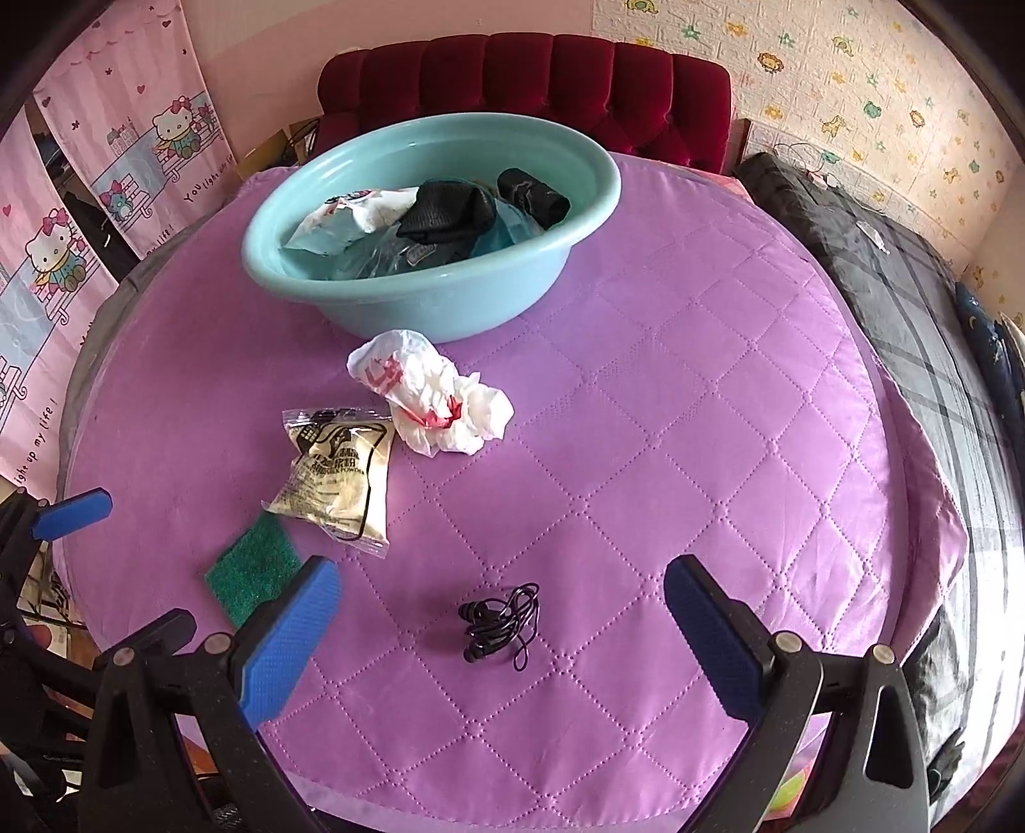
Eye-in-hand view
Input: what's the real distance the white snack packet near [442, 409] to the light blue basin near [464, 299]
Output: ~62 mm
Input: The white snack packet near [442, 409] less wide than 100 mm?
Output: yes
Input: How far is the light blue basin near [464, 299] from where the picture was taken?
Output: ~205 mm
